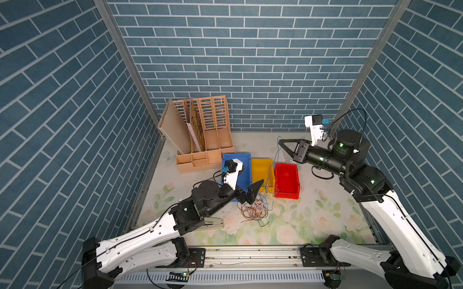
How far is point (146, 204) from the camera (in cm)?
91.5
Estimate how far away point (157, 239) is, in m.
0.457
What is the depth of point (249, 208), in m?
0.885
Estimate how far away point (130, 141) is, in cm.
91.1
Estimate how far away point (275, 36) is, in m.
0.811
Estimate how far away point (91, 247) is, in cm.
41.8
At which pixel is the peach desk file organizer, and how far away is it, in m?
(203, 122), 1.161 m
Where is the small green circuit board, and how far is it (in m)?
(336, 277), 0.718 m
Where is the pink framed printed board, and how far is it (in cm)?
(193, 127), 90.4 cm
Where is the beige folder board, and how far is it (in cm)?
(172, 123), 99.0 cm
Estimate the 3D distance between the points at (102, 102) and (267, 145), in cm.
87.9
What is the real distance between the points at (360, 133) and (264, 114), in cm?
55.9
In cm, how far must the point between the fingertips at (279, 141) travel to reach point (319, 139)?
12.0
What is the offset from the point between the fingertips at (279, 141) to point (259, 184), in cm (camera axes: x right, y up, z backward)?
-6.3, -14.4, -1.3
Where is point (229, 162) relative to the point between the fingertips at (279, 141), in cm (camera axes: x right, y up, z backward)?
-15.8, -6.5, 5.9
